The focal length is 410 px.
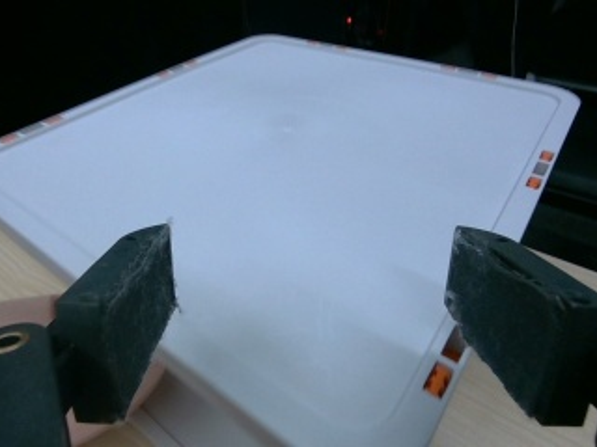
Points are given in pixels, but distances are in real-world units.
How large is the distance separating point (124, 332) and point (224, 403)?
0.153ft

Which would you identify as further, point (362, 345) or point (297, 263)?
point (297, 263)

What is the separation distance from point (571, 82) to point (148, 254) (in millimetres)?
910

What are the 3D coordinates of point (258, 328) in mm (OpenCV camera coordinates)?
(-12, 31, 119)

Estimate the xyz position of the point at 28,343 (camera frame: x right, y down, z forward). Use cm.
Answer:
(-4.1, 1.8, 5.8)

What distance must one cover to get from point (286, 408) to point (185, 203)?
0.096 meters

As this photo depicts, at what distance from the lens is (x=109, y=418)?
0.220ft

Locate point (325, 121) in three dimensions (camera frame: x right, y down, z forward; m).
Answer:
(0.015, -0.056, 0.223)

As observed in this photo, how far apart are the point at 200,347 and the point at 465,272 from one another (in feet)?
0.237

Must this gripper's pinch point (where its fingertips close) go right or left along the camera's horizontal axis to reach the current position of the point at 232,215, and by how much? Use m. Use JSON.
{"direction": "left", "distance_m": 0.029}

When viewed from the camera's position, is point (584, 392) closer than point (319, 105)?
Yes

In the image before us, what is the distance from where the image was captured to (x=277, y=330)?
0.118m

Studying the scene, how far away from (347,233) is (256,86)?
15.1cm

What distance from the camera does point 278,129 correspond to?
217 mm

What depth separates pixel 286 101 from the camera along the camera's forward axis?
9.57 inches

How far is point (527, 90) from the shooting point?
0.253m

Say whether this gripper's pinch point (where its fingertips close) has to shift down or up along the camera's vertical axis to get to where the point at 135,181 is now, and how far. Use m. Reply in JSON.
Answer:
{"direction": "up", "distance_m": 0.025}

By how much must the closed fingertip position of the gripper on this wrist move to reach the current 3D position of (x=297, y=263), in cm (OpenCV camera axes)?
(-0.3, 0.7, 2.7)

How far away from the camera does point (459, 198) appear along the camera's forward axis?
0.169 m

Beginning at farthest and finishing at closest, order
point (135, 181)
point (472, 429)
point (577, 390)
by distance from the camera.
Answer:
point (472, 429) > point (135, 181) > point (577, 390)

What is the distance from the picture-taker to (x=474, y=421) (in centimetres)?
26.9

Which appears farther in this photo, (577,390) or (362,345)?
(362,345)

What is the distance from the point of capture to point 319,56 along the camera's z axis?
0.996 ft

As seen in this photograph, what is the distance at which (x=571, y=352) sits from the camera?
0.067 meters

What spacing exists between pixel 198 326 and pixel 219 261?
32 mm

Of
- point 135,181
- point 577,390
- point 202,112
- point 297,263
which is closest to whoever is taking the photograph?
point 577,390

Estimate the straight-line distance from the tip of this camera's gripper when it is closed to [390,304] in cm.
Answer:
3.5
